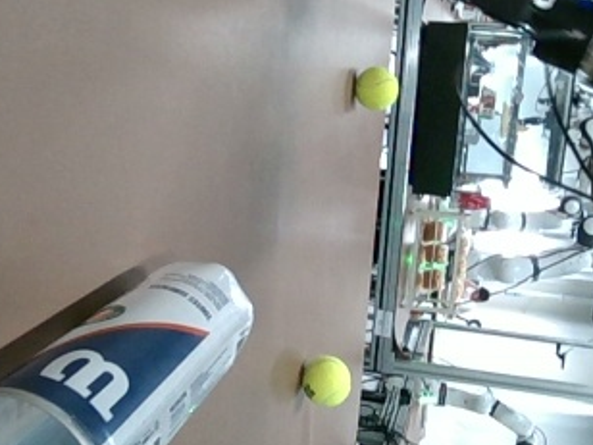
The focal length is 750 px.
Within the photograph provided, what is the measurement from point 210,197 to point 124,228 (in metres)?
0.148

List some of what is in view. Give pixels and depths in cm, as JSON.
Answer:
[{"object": "can", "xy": [97, 407], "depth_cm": 31.7}]

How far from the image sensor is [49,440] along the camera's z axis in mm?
304

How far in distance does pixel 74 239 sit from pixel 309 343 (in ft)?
2.143

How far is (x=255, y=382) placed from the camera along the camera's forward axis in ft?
2.512

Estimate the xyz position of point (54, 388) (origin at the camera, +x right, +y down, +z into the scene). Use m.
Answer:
(-0.101, 0.070, 0.313)

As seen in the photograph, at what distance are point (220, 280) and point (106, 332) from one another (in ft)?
0.350

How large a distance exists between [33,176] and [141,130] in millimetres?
116

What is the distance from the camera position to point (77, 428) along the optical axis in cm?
30.3

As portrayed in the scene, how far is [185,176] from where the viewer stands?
534mm

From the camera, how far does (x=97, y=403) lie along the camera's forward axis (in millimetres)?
318

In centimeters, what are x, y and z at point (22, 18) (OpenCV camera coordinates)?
(-12.1, -9.0, 33.6)

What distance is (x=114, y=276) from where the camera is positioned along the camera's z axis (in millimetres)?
442

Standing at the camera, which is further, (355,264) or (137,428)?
(355,264)

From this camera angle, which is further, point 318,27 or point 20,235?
point 318,27

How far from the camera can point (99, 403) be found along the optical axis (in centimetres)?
31.8

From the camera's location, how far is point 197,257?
0.575m

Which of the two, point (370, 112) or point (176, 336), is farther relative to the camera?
point (370, 112)
